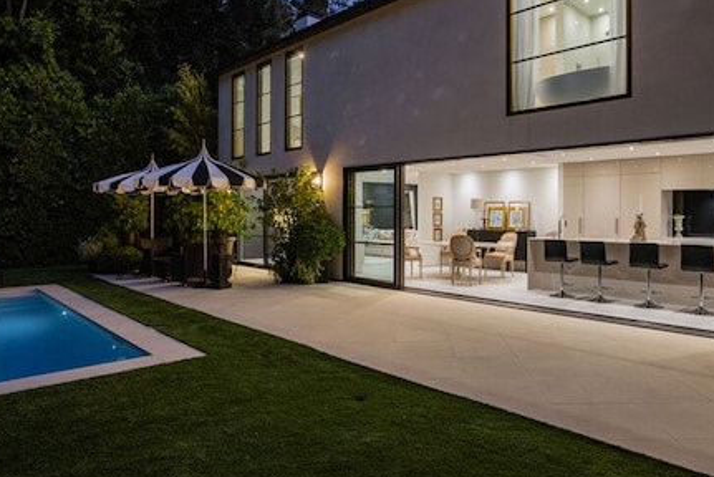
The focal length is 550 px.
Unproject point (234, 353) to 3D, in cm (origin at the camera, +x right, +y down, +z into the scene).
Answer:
(-123, 117, 581)

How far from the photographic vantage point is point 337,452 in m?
3.38

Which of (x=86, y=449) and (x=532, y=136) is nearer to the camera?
(x=86, y=449)

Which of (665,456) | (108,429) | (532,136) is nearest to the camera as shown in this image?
(665,456)

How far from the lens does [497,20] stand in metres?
8.24

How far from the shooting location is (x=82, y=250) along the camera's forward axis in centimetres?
1391

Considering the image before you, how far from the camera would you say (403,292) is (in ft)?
33.2

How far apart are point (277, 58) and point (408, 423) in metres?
11.4

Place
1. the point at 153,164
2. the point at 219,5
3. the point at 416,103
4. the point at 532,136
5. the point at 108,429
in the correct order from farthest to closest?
the point at 219,5
the point at 153,164
the point at 416,103
the point at 532,136
the point at 108,429

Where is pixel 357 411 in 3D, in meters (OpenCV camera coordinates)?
(0.01, 1.26, 4.08)

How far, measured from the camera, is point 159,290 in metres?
10.5

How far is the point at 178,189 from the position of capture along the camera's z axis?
10.7 metres

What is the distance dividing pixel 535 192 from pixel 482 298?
5962 mm

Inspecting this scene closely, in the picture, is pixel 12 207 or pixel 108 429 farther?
pixel 12 207

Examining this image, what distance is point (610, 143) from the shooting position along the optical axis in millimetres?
6828

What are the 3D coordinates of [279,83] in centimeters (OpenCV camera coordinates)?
(-186, -378, 1344)

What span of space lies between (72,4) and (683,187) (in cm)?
1691

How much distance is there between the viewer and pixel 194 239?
1216cm

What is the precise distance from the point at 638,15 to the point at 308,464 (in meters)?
6.40

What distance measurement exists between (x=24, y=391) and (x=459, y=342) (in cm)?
410

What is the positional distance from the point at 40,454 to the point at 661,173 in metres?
11.5

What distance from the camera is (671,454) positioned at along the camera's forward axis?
3198 mm

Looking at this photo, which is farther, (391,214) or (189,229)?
(189,229)
